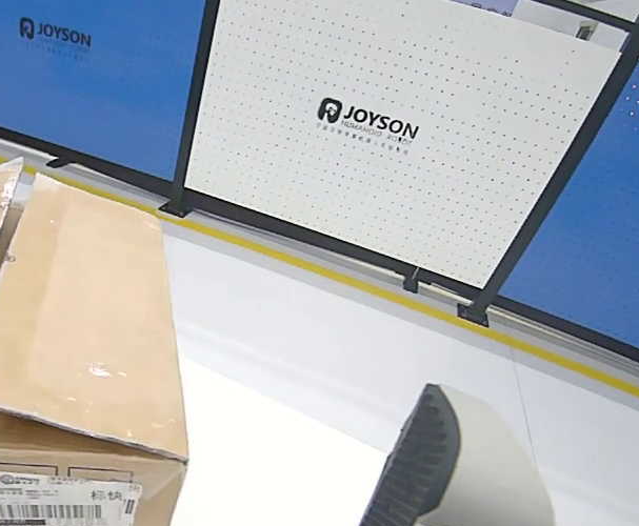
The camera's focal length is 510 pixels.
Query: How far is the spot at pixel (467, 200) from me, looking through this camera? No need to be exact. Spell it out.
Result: Two hundred forty-four centimetres
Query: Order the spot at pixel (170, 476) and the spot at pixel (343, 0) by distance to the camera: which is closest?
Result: The spot at pixel (170, 476)
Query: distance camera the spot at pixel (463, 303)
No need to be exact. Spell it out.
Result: Two hundred sixty centimetres
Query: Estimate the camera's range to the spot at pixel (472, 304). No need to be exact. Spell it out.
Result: Two hundred fifty-six centimetres
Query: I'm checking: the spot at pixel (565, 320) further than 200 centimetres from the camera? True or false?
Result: True
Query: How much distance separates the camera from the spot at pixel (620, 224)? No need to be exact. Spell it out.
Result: Two hundred thirty-eight centimetres
